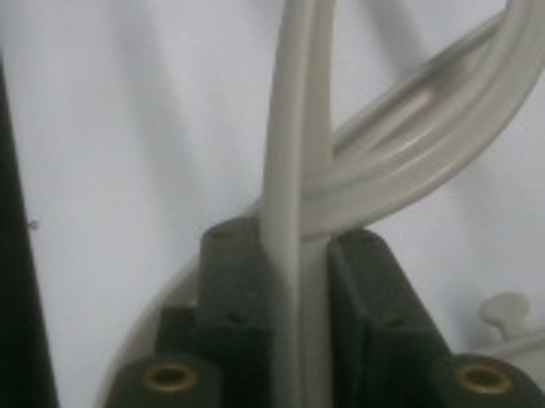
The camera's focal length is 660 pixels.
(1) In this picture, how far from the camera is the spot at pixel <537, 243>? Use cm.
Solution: 16.6
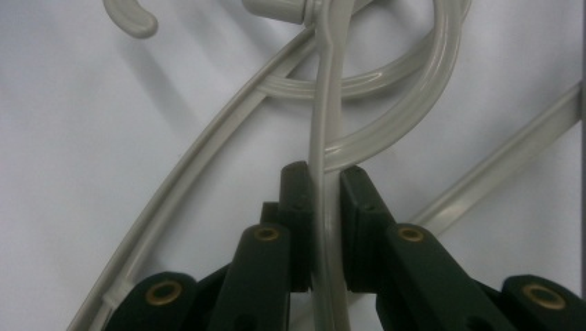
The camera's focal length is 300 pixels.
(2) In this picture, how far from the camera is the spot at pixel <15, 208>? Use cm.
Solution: 14.0
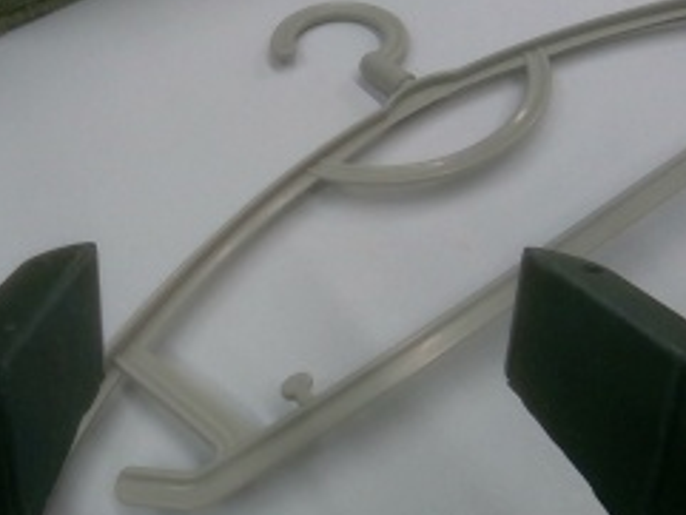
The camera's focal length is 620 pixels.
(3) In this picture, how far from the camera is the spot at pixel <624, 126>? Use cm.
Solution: 26.9
